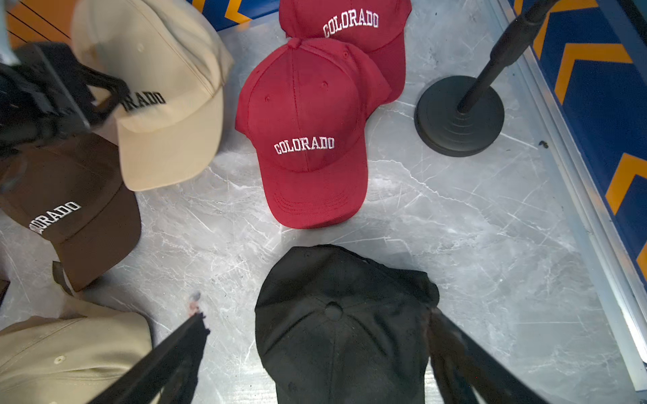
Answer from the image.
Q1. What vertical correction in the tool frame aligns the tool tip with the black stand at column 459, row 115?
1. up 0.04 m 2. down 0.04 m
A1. 1. up 0.04 m

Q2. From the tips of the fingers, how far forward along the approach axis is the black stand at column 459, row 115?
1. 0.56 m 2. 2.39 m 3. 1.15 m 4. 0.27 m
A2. 4. 0.27 m

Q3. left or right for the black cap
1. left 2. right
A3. 2. right

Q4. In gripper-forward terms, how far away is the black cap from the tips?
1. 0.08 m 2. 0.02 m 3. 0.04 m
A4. 1. 0.08 m

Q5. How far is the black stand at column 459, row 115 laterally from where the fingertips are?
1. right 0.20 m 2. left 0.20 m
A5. 1. right 0.20 m

